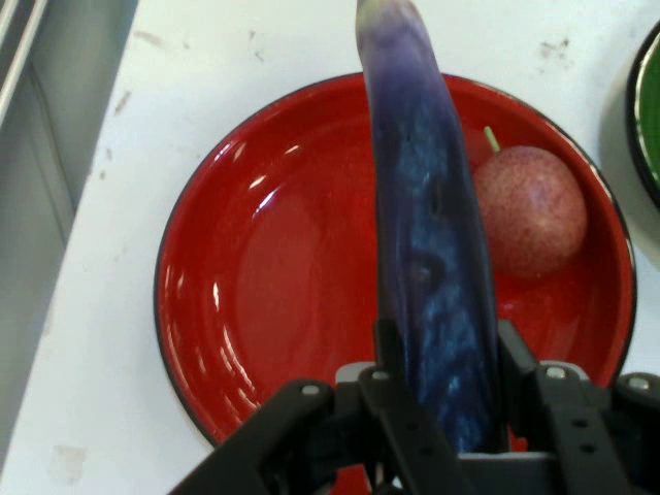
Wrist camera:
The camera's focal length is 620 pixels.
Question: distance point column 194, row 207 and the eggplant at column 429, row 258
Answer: 20.7 cm.

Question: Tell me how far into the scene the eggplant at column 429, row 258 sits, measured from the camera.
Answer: 17.4 cm.

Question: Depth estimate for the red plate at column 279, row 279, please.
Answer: 36.0 cm.

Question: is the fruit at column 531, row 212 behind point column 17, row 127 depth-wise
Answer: Nope.

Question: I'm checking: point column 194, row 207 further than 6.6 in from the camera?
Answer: Yep.

